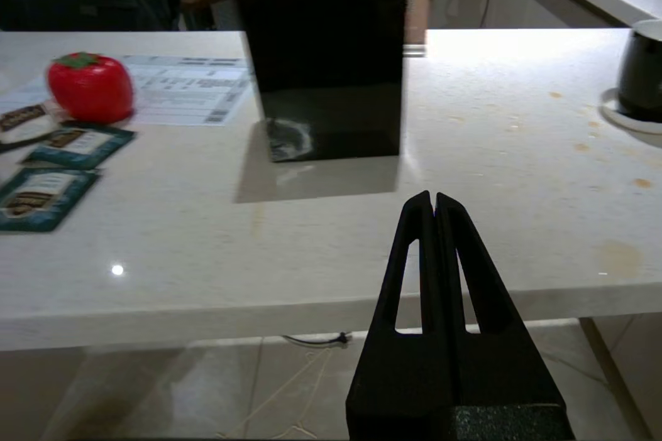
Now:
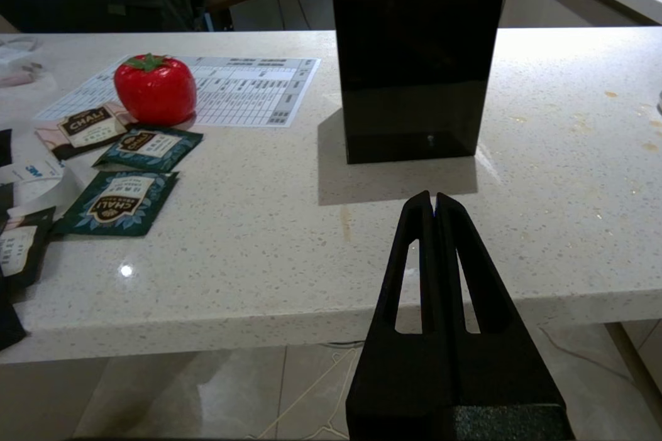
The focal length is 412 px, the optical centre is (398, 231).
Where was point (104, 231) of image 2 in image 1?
[13, 226]
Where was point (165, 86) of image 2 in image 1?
[96, 84]
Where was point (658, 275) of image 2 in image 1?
[558, 274]
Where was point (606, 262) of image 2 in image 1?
[509, 262]
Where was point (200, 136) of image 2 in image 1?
[131, 134]
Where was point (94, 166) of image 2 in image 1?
[20, 163]
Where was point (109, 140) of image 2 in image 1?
[40, 137]
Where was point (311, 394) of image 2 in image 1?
[283, 393]
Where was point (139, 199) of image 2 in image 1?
[55, 195]
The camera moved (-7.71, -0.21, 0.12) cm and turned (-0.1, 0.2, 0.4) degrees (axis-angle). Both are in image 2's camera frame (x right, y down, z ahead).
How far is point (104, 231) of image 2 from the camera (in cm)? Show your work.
Same point in image 1: (13, 226)
Lens distortion: small
Corrected for the turn = (13, 226) rotated by (0.1, -0.2, -0.4) degrees = (10, 228)
Disparity in x = 10 - 104 = -94 px
Pixels from centre = 10 - 398 = -388 px
Depth = (focal length * move right - pixels from centre * move ahead) / disparity = (412 * (-7.71) - (-388) * 0.12) / (-94) = (-3176.52 - (-46.56)) / (-94) = -3129.96 / (-94) = 33.3 cm
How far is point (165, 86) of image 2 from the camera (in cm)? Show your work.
Same point in image 1: (96, 84)
Lens distortion: small
Corrected for the turn = (96, 84) rotated by (0.1, -0.2, -0.4) degrees = (93, 85)
Disparity in x = 93 - 165 = -72 px
Pixels from centre = 93 - 398 = -305 px
Depth = (focal length * move right - pixels from centre * move ahead) / disparity = (412 * (-7.71) - (-305) * 0.12) / (-72) = (-3176.52 - (-36.6)) / (-72) = -3139.92 / (-72) = 43.6 cm
